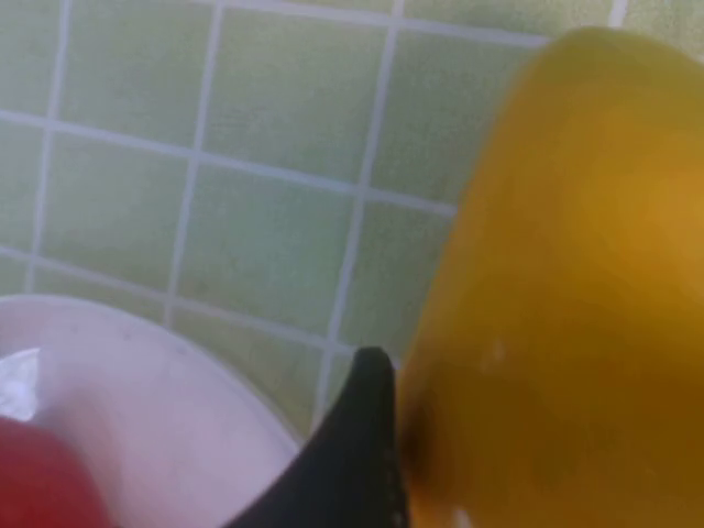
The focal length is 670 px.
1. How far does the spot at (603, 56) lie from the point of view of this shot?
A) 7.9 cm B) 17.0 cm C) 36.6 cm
B) 17.0 cm
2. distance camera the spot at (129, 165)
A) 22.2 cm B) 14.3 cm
A) 22.2 cm
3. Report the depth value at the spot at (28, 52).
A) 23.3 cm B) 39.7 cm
A) 23.3 cm
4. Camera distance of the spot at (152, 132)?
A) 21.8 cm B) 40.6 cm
A) 21.8 cm
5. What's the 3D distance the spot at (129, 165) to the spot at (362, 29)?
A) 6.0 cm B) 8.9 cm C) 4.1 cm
B) 8.9 cm
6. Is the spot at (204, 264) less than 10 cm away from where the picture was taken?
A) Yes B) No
B) No
